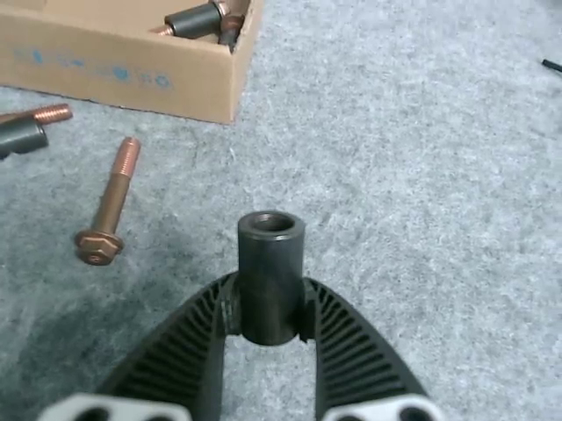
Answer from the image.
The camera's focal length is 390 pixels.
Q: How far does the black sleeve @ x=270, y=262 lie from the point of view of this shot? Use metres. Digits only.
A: 0.112
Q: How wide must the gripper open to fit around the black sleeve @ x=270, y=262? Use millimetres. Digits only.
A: 18
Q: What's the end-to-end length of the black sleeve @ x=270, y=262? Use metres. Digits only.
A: 0.041
